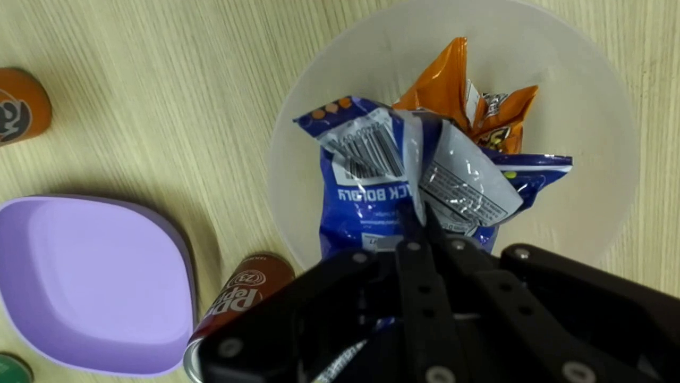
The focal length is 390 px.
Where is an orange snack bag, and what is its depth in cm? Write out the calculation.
Location: (487, 115)
Edges: (425, 70), (525, 115)
Span in the image = √((525 − 425)² + (115 − 70)²) = 110 px
Actual span ≈ 6.5 cm
Depth = focal length × actual span / span in the image = 390 × 6.5 / 110 = 23.0 cm
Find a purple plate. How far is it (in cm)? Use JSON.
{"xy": [95, 285], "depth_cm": 37.7}
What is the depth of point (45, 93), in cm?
31.4
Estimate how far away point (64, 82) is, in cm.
31.0
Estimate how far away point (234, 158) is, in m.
0.318
